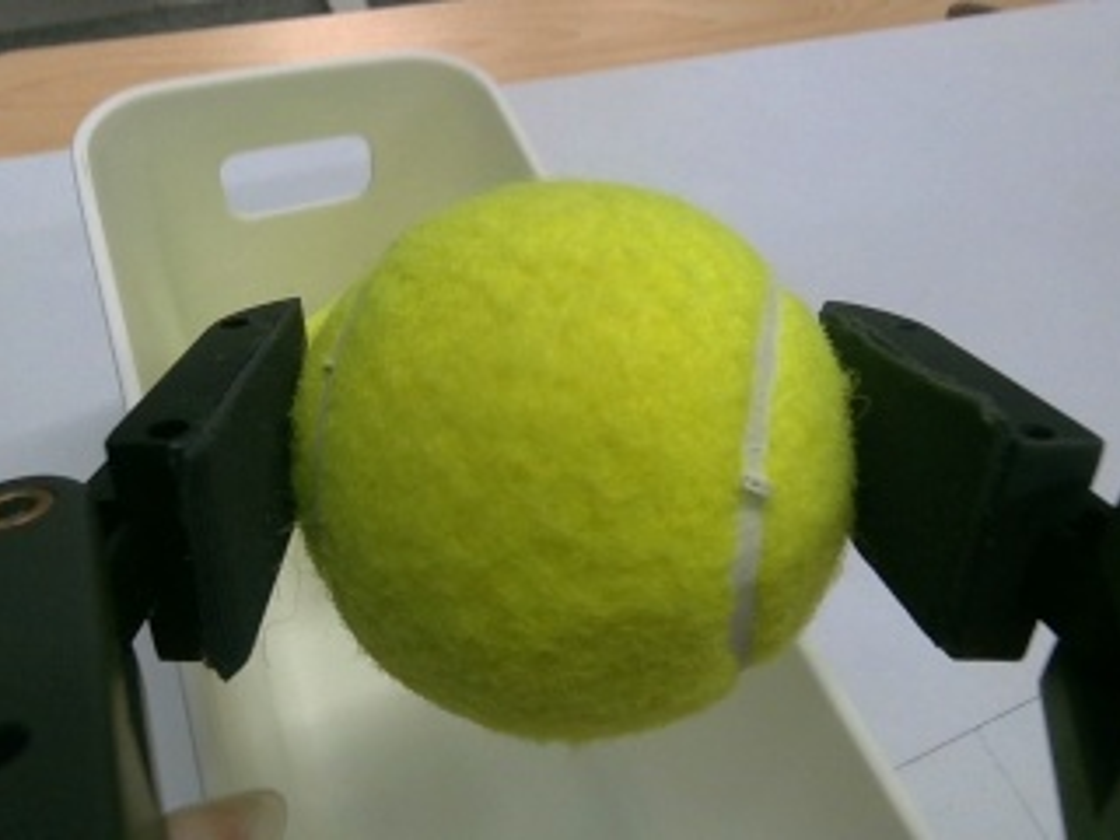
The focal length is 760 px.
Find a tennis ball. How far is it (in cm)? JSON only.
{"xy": [575, 435], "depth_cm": 6.0}
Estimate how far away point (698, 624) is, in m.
0.064
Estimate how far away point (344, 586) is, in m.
0.073
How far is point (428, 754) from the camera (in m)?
0.195
